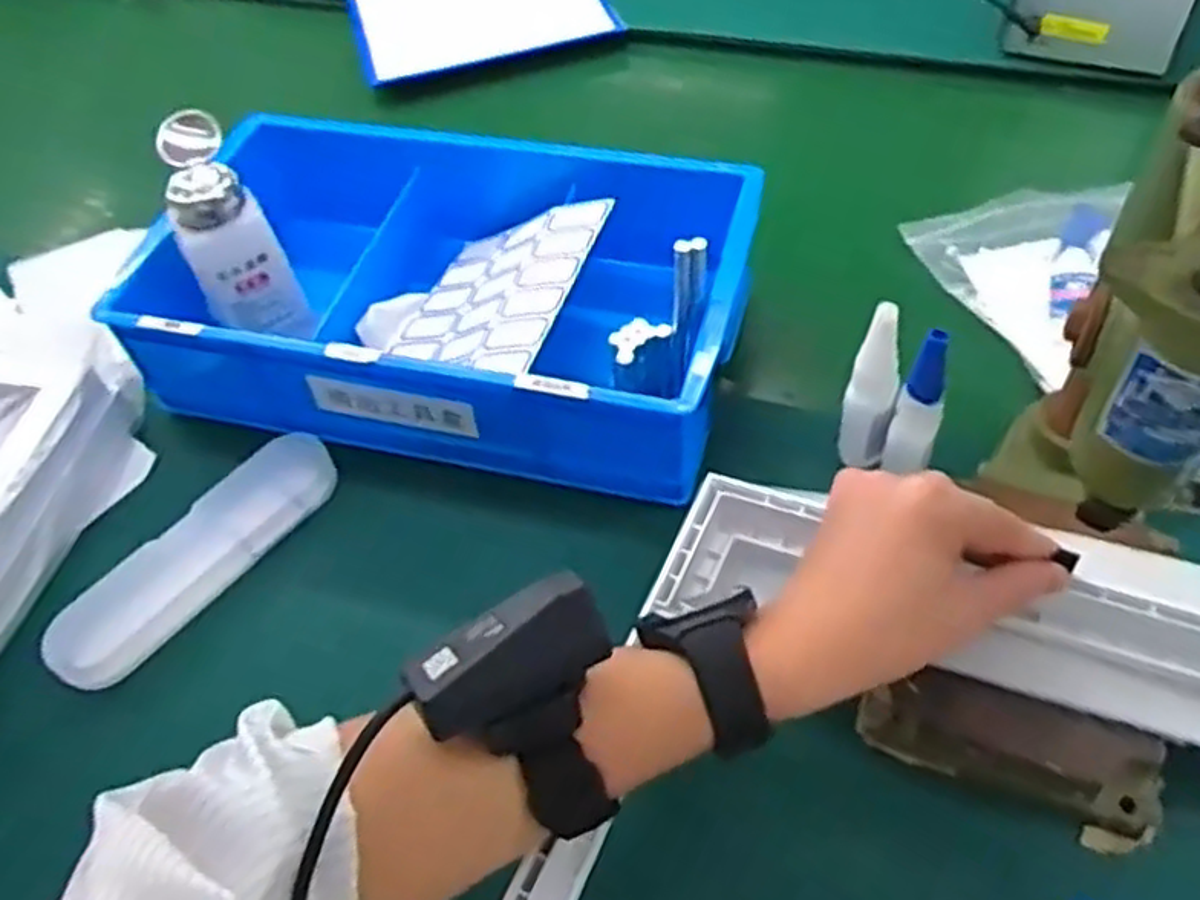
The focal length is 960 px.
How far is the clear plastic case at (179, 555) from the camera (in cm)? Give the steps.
Edges: (55, 677), (325, 445)
True size ≈ 20.0 cm
Size in the image = √((325 - 55)² + (677 - 445)²) = 356 px
Distance from the camera = focal length × true size / size in the image = 960 × 20.0 / 356 = 53.9 cm
